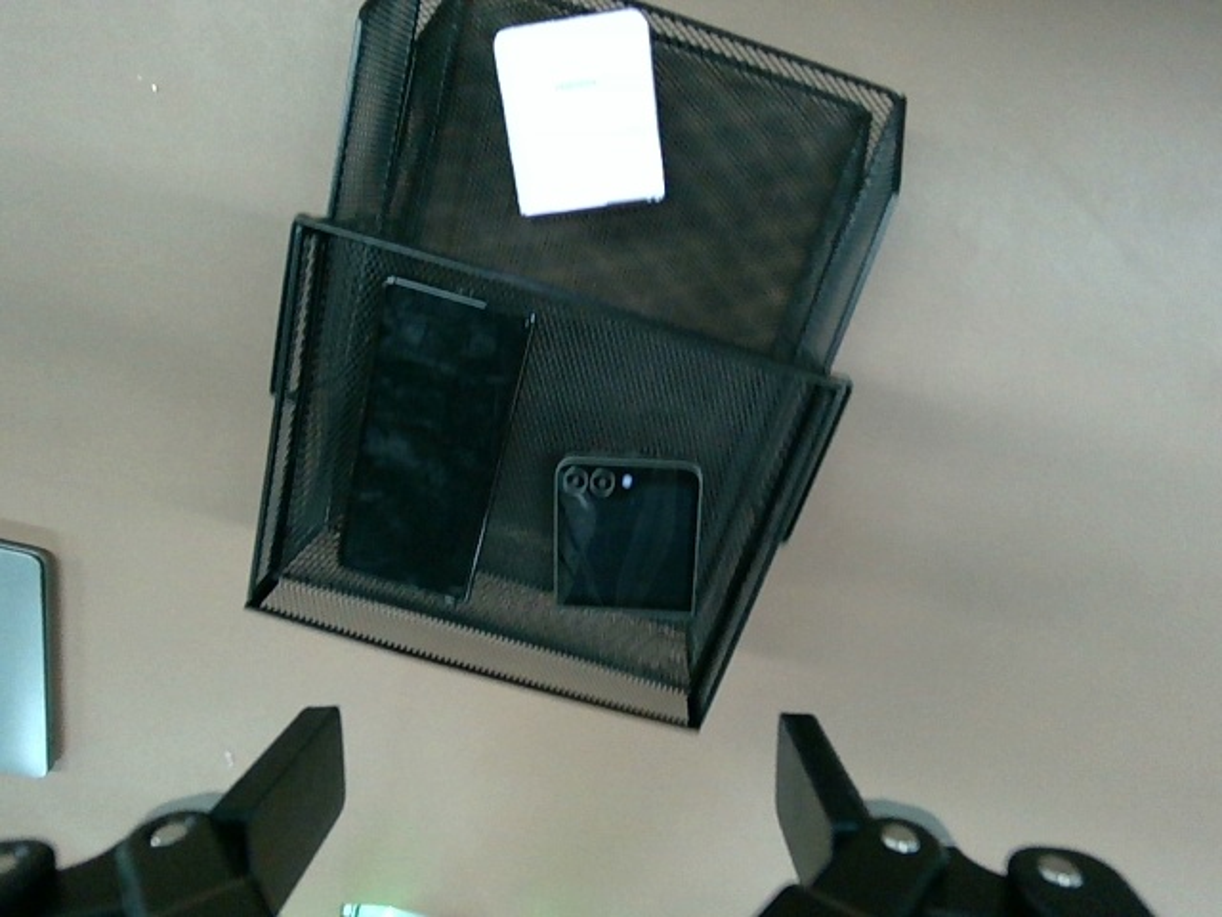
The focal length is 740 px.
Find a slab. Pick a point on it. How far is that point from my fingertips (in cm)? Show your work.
Where the fingertips would meet: at (567, 730), depth ~ 16.4 cm
Slab: at (436, 436), depth ~ 35.6 cm
Forward = object depth - fingertip depth = 35.6 - 16.4 = 19.2 cm
Right of the fingertips ~ -7.6 cm
Down from the fingertips ~ -7.2 cm
Total distance = sqrt(forward**2 + right**2 + down**2) = sqrt(19.2**2 + (-7.6)**2 + (-7.2)**2) = 21.9 cm
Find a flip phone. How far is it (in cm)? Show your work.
Position in the image: (629, 532)
Edges: (556, 532), (698, 540)
Size in the image = sqrt((698 - 556)**2 + (540 - 532)**2) = 142 px
True size ~ 7.0 cm
Distance from the camera = focal length * true size / size in the image = 740 * 7.0 / 142 = 36.5 cm
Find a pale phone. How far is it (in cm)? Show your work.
Position in the image: (577, 111)
Edges: (504, 122), (655, 102)
Size in the image = sqrt((655 - 504)**2 + (122 - 102)**2) = 152 px
True size ~ 7.6 cm
Distance from the camera = focal length * true size / size in the image = 740 * 7.6 / 152 = 37.0 cm
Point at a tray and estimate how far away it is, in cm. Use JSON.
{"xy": [634, 656], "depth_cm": 42.0}
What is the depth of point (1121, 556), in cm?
51.4
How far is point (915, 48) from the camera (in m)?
0.41
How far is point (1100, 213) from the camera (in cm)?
44.0
